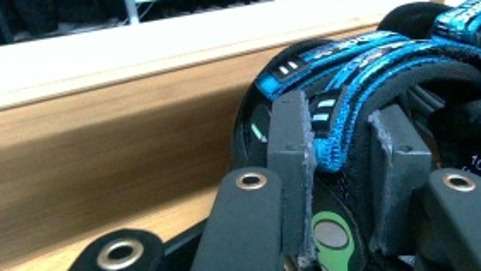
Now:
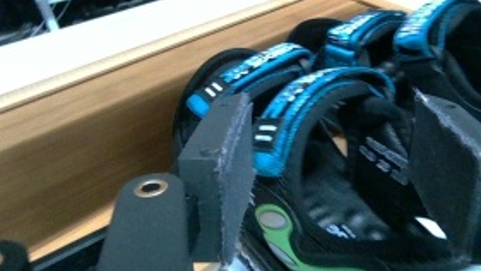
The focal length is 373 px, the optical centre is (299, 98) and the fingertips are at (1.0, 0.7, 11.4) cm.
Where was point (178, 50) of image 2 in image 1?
[247, 58]
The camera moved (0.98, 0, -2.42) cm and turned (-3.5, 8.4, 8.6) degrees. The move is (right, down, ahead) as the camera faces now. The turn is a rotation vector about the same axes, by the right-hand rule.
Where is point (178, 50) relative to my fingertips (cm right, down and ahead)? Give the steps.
Same point in image 1: (247, 58)
Lens distortion: small
Without the rotation = (247, 58) rotated by (3.5, -8.4, -8.6) degrees = (182, 46)
Disparity in x = 182 - 178 = 4 px, too small to triangulate
Depth ~ 34.1 cm
Right of the camera = (x - centre x) * depth / focal length = (178 - 299) * 34.1 / 373 = -11.1 cm
Down from the camera = (y - centre y) * depth / focal length = (50 - 98) * 34.1 / 373 = -4.4 cm
From the fingertips = (right, down, depth) - fingertips = (-11.1, -4.4, 34.1) - (1.0, 0.7, 11.4) = (-12.1, -5.1, 22.7) cm
If I closed now, would that point be between the fingertips? no
